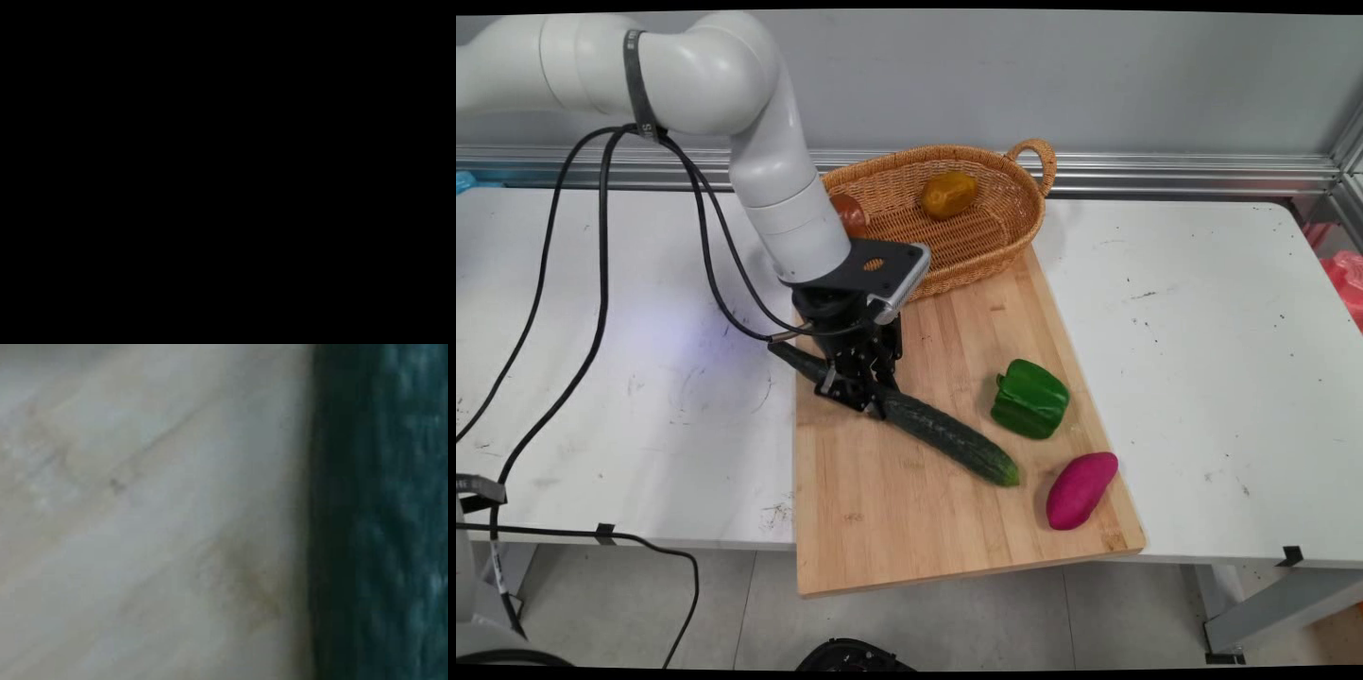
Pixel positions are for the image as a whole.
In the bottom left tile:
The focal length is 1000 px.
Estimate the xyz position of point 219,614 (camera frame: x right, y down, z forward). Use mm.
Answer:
(-1, 21, 204)

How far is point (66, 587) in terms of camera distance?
0.670 feet

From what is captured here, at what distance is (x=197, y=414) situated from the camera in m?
0.207

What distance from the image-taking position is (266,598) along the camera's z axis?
0.204 m

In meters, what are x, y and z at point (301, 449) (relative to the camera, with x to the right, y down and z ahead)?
(0.016, -0.013, 0.206)

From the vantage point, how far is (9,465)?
0.206 meters

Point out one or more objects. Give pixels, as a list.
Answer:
- cucumber (414, 523)

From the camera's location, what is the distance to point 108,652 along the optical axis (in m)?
0.204

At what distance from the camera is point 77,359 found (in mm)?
208

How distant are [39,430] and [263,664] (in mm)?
66

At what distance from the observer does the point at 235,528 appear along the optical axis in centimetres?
20.5

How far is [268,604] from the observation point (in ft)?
0.668

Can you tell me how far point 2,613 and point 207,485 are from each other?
0.049m

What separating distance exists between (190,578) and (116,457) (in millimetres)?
29

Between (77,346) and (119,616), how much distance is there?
5.6 centimetres
